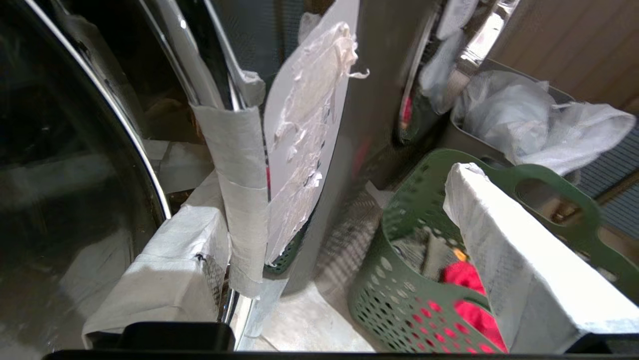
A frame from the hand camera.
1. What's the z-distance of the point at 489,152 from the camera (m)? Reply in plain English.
Close to 0.622 meters.
